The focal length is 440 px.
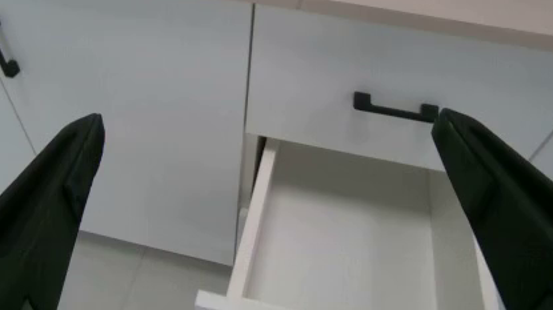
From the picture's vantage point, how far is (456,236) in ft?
2.235

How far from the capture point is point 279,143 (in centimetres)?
67.8

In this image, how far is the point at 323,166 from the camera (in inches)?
32.68

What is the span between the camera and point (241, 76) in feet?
1.847

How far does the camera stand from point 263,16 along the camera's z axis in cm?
49.2

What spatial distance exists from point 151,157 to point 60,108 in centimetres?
16.4

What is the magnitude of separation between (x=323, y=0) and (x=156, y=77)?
10.16 inches

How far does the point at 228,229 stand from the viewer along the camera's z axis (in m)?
0.844

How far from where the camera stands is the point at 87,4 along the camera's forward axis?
1.704 ft

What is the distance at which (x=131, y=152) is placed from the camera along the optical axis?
724mm

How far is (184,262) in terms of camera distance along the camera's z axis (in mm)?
1045

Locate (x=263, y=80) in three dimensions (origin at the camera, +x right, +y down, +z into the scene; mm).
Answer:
(-18, -97, 564)

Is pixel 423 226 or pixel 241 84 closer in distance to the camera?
pixel 241 84

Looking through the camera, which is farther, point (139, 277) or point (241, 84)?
point (139, 277)

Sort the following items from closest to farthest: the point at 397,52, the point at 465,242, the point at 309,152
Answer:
the point at 397,52, the point at 465,242, the point at 309,152

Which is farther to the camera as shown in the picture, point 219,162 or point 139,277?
point 139,277

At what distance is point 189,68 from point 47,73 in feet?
0.763

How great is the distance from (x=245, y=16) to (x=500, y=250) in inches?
17.29

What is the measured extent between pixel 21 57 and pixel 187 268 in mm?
616

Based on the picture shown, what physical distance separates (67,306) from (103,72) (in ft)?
2.080

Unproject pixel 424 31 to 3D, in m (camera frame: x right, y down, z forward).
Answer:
(0.156, -0.132, 0.476)

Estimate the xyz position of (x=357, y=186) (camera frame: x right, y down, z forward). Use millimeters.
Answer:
(147, 58, 813)

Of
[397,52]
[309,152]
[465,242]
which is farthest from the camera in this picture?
[309,152]
